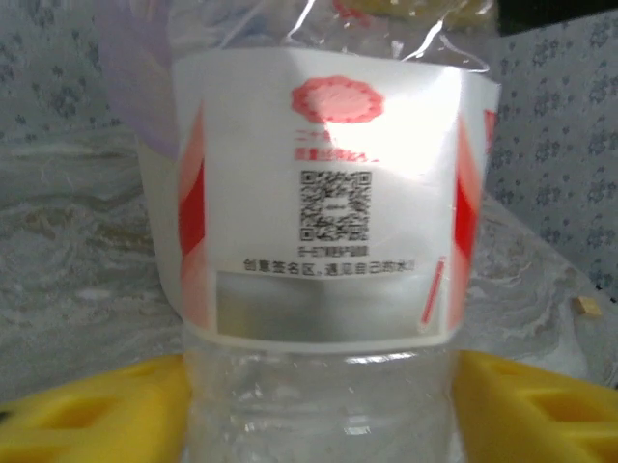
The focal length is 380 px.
Which direction and how far sideways to align the fingertips with the label at [333, 166]? In millimetres, please. A rough figure will do. Say it as you would aloud. right: two millimetres
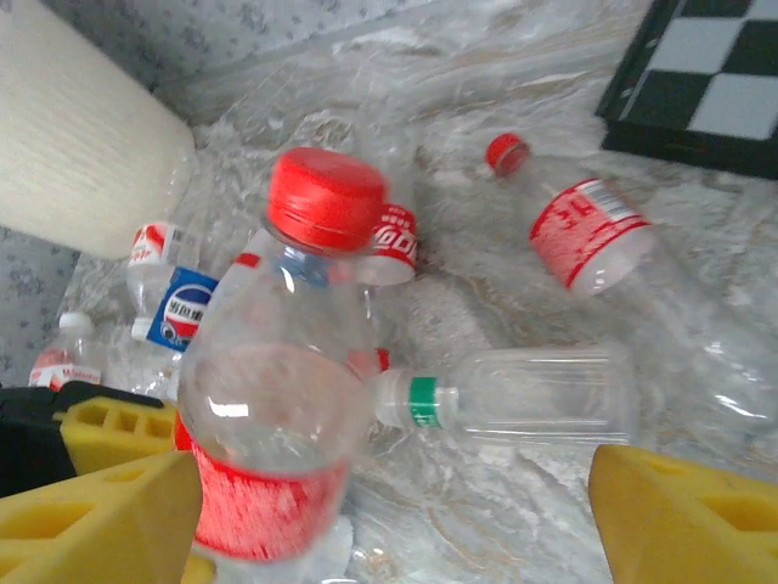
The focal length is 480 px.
Which direction and how far sideways to align the fingertips with the green label at [422, 404]? In millimetres, please. A rough figure will do. Say it as you would aloud. right: twenty millimetres
